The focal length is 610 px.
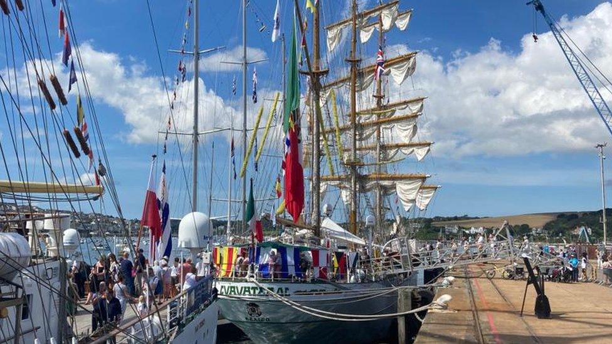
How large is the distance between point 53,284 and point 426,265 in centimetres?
1525

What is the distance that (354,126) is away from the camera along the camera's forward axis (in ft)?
125

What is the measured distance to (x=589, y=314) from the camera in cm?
2034

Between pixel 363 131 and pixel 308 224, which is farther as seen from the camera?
pixel 363 131

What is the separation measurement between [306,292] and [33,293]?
10112 mm

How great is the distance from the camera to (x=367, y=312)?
23453 millimetres

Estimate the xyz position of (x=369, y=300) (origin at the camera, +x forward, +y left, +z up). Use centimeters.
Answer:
(2339, -241, -491)

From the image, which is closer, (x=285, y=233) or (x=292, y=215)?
(x=292, y=215)

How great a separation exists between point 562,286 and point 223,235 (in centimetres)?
1874

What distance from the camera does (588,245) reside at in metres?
57.9

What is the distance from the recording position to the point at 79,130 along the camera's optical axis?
10180 millimetres

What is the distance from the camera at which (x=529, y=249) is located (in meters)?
22.0

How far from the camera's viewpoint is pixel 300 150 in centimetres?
2188

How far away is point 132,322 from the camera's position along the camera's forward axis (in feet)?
36.4

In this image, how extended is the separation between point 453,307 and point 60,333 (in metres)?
15.1

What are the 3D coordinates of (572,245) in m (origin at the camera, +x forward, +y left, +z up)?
(49.38, -21.45, -5.96)

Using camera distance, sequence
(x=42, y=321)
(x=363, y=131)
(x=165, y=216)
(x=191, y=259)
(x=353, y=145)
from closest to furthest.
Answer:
(x=42, y=321) < (x=165, y=216) < (x=191, y=259) < (x=353, y=145) < (x=363, y=131)

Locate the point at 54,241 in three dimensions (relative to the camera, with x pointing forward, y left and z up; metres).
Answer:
(15.05, 6.17, -1.71)

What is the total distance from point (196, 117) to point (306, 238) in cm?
742

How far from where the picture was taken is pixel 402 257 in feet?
86.5

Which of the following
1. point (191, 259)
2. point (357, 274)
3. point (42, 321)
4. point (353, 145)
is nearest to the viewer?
point (42, 321)

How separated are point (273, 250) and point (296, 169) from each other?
115 inches

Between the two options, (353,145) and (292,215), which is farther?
(353,145)
